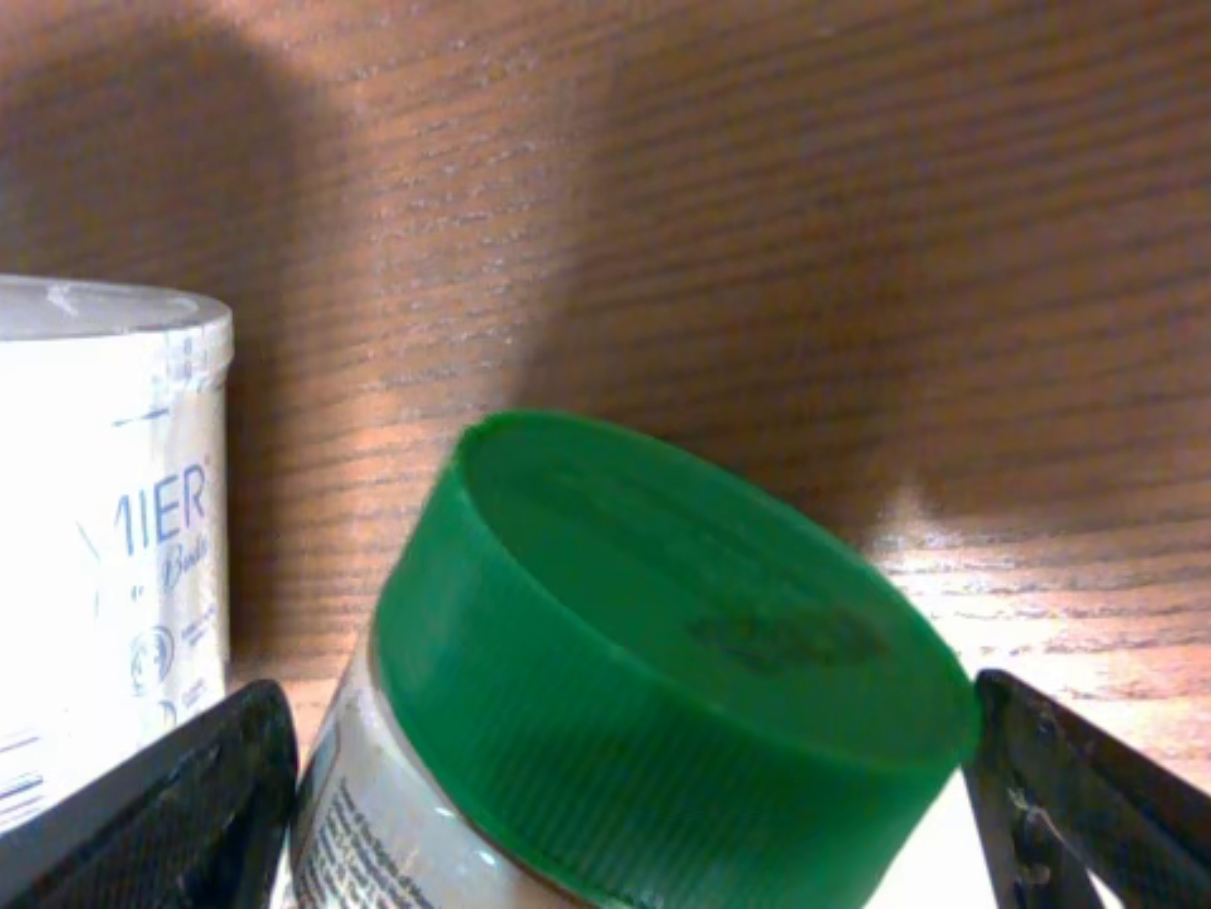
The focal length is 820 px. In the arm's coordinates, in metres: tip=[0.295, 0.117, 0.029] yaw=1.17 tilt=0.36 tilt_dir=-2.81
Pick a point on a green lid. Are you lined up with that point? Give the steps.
Green lid: pixel (682, 703)
Going straight down, the gripper lands at: (613, 751)
Offset right in the picture ≈ 0.011 m
Offset up in the picture ≈ 0.018 m
Picture right, in the arm's axes = (cos(yaw), sin(yaw)) = (cos(1.17), sin(1.17)) = (0.390, 0.921)
Picture up, in the arm's axes = (-sin(yaw), cos(yaw)) = (-0.921, 0.390)
Move = offset right * picture right + offset up * picture up = 0.011 * (0.390, 0.921) + 0.018 * (-0.921, 0.390) = (-0.012, 0.017) m
Target = tip + move = (0.295, 0.117) + (-0.012, 0.017) = (0.283, 0.134) m
Length of the move = sqrt((-0.012)^2 + 0.017^2) = 0.021 m
Lined up (within 0.02 m)? 0.021 >= 0.02, so no
